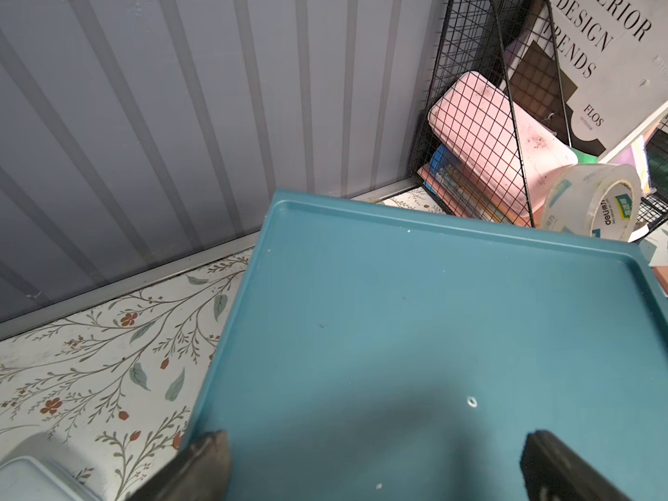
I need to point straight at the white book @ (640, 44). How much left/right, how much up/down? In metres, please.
Right: 0.254 m, up: 0.133 m.

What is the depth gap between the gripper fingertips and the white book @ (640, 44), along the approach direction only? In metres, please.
0.289 m.

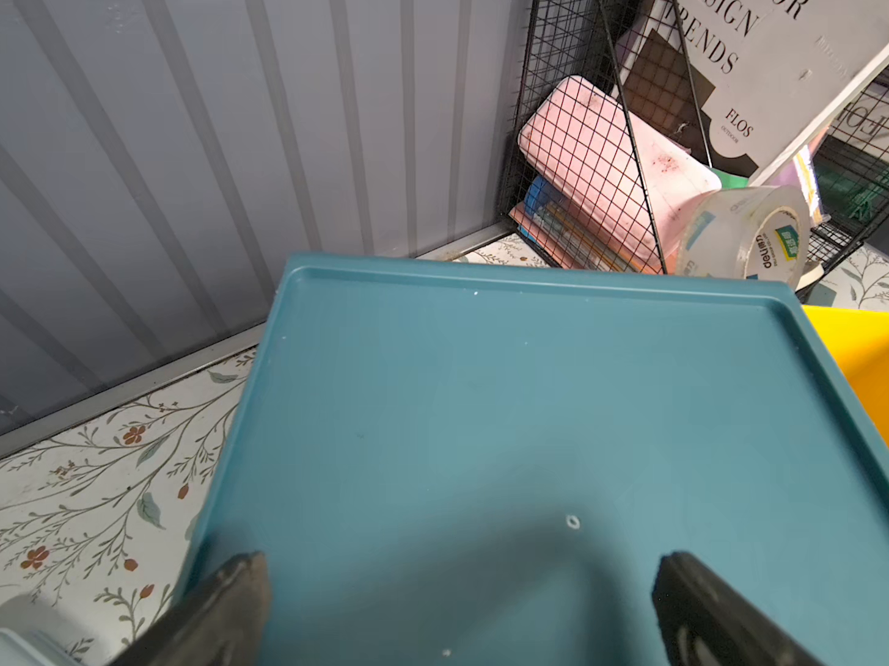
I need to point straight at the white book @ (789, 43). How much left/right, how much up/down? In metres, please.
Right: 0.238 m, up: 0.134 m.

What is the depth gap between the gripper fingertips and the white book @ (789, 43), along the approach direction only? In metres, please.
0.287 m.

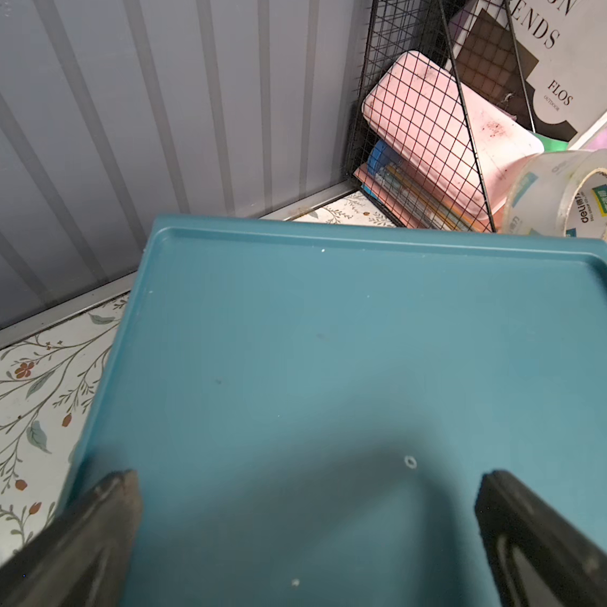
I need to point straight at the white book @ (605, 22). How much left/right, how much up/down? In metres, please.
Right: 0.240 m, up: 0.134 m.

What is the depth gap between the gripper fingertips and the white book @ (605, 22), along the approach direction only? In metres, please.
0.279 m.

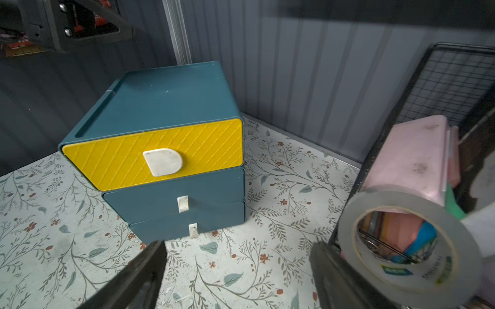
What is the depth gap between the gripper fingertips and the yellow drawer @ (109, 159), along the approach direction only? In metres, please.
0.101 m.

